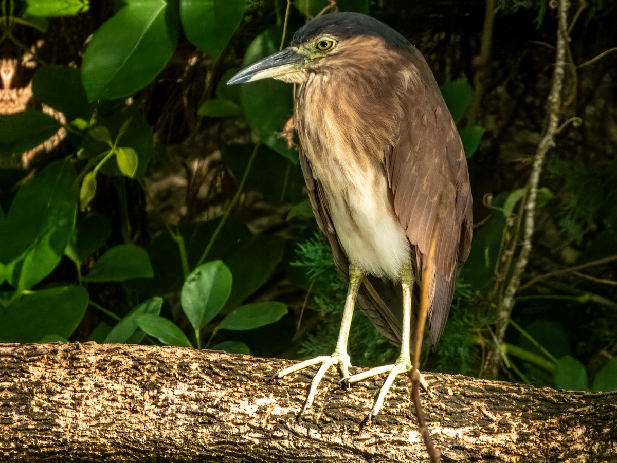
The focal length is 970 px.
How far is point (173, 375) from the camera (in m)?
0.850
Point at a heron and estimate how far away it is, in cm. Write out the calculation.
Pixel: (375, 179)
Opposite edges: (347, 12), (409, 370)
Size in the image = sqrt((409 - 347)^2 + (370 - 12)^2) = 363 px
Physical size ≈ 34.0 cm
Distance = focal length * physical size / size in the image = 970 * 34.0 / 363 = 90.9 cm
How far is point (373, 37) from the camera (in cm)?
89.7
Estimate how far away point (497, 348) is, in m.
1.208
